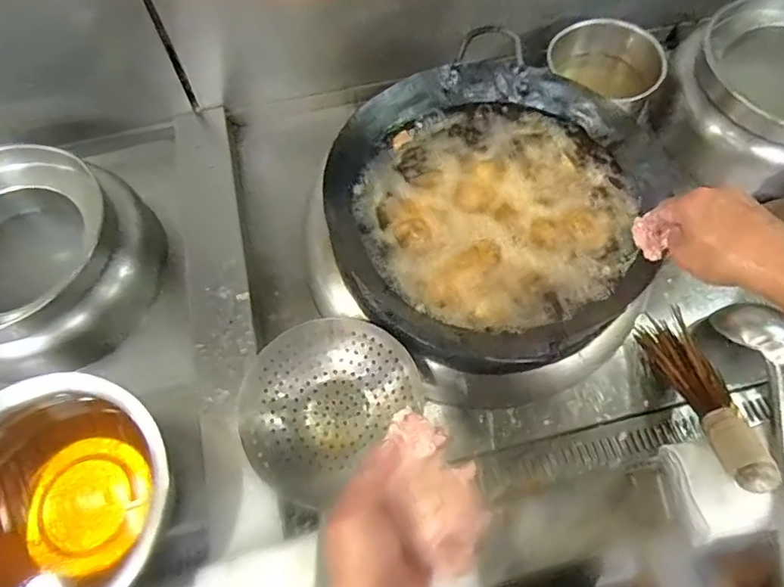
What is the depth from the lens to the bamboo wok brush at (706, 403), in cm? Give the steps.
Edge pixels: (647, 315), (761, 493)
Physical span across the view ~ 28.2 cm
Span in the image = sqrt((761 - 647)**2 + (493 - 315)**2) = 211 px
Focal length ~ 540 px
Depth = focal length * physical span / span in the image = 540 * 28.2 / 211 = 72.2 cm
